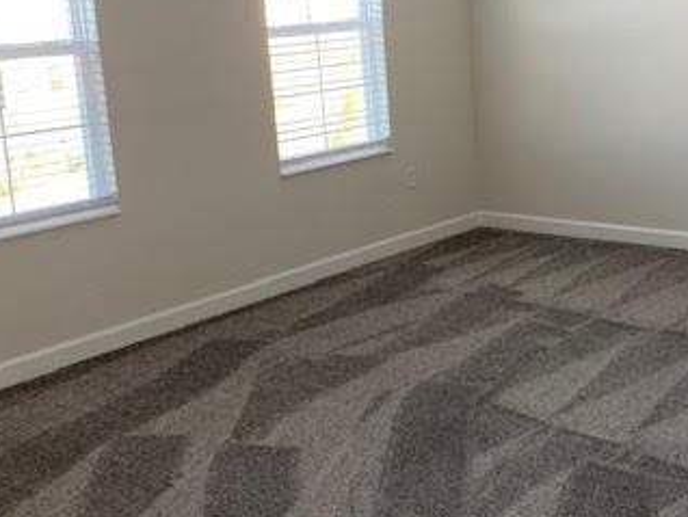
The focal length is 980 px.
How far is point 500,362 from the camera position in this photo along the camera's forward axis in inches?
152

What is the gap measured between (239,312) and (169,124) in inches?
37.7

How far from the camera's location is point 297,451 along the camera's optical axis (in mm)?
3278

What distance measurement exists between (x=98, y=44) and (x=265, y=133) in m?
0.96

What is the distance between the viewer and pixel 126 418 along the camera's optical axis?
365cm

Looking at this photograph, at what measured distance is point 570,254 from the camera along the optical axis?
5279mm

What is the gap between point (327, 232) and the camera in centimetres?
519

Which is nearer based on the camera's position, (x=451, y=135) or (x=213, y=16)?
(x=213, y=16)

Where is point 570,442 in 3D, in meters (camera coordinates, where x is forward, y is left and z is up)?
(3.15, -0.73, -0.59)

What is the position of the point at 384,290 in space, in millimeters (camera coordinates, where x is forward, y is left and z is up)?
(4898, -203, -159)

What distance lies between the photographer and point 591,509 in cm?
274

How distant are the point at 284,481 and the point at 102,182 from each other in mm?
1797

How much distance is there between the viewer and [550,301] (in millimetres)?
4513

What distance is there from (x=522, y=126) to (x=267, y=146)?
1705mm

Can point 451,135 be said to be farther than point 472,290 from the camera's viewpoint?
Yes

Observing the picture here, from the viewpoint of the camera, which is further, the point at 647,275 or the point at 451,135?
the point at 451,135

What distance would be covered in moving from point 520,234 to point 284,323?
1.88 metres

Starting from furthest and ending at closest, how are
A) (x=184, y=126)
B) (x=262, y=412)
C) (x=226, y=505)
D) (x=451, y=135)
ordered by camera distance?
(x=451, y=135) → (x=184, y=126) → (x=262, y=412) → (x=226, y=505)

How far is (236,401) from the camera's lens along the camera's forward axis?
373 cm

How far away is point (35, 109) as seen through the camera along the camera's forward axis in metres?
4.05

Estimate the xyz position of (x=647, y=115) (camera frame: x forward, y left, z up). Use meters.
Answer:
(5.13, -1.64, 0.77)

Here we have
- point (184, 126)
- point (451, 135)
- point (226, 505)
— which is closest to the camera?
point (226, 505)

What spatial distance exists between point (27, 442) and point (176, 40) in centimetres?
184
